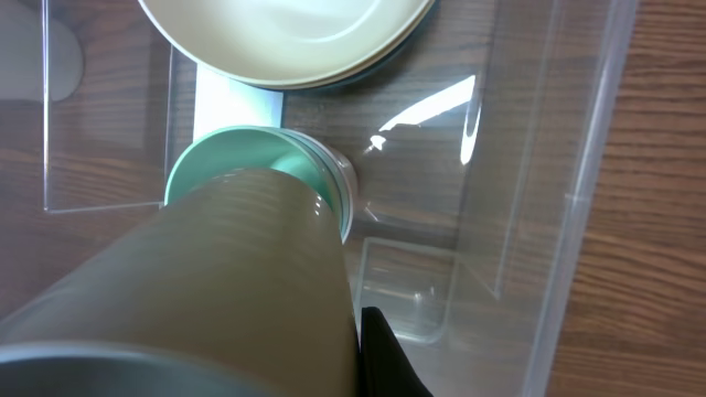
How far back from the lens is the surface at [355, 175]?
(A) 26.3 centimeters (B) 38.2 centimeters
A
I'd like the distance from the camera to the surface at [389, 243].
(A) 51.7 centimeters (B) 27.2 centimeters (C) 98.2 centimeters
B
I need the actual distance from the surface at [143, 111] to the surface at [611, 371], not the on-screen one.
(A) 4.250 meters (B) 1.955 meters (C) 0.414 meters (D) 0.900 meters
C
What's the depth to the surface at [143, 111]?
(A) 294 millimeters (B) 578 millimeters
A
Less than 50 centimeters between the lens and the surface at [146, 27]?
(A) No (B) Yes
B
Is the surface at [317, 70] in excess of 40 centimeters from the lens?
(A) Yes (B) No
B
